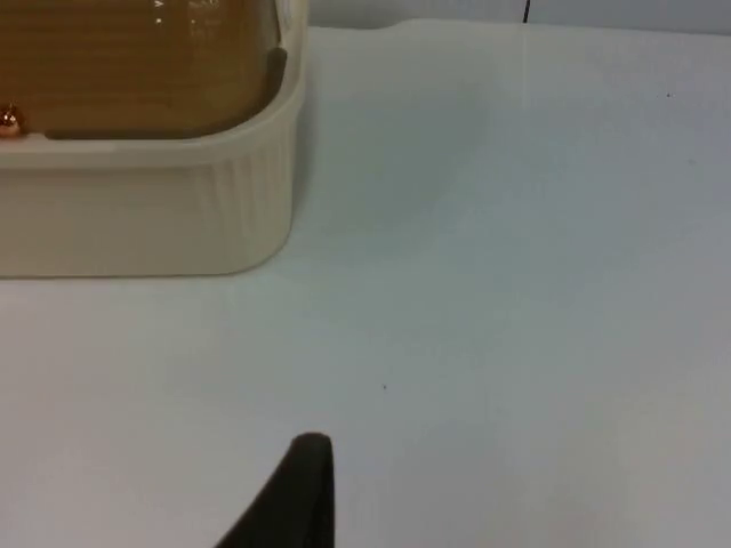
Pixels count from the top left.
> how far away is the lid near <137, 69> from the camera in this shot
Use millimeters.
Maybe 382 millimeters.
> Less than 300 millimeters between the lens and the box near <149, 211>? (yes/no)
no
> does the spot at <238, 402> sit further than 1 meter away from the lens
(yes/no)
no
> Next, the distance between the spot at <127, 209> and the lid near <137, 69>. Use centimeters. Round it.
About 9 centimeters apart.
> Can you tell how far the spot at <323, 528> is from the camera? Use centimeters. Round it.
10 centimeters.
